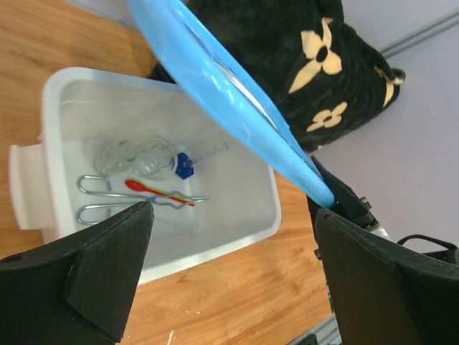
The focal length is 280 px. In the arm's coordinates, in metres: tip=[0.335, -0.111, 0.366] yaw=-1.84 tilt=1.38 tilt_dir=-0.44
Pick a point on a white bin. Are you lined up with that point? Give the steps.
White bin: at (87, 103)
Going straight down, the gripper lands at: (60, 263)
Offset right in the image ≈ -0.048 m (measured parallel to the ground, though from here the point appears right of the landing spot)
Offset up in the image ≈ 0.170 m
Image right, in the arm's axes = (cos(yaw), sin(yaw)) = (cos(-1.84), sin(-1.84)) = (-0.266, -0.964)
Image up, in the arm's axes = (-sin(yaw), cos(yaw)) = (0.964, -0.266)
Move = offset right · image right + offset up · image up = -0.048 · (-0.266, -0.964) + 0.170 · (0.964, -0.266) = (0.177, 0.001) m
New position = tip + move = (0.335, -0.111) + (0.177, 0.001) = (0.512, -0.110) m
Length of the move = √(0.177² + 0.001²) = 0.177 m
Lined up (within 0.02 m)? 0.177 ≥ 0.02, so no
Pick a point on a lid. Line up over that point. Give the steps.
Lid: at (195, 59)
Going straight down, the gripper lands at: (60, 263)
Offset right in the image ≈ -0.037 m (measured parallel to the ground, though from here the point appears right of the landing spot)
Offset up in the image ≈ 0.077 m
Image right, in the arm's axes = (cos(yaw), sin(yaw)) = (cos(-1.84), sin(-1.84)) = (-0.266, -0.964)
Image up, in the arm's axes = (-sin(yaw), cos(yaw)) = (0.964, -0.266)
Move = offset right · image right + offset up · image up = -0.037 · (-0.266, -0.964) + 0.077 · (0.964, -0.266) = (0.084, 0.015) m
New position = tip + move = (0.335, -0.111) + (0.084, 0.015) = (0.419, -0.096) m
Length of the move = √(0.084² + 0.015²) = 0.085 m
Already lined up (within 0.02 m)? 0.085 ≥ 0.02, so no
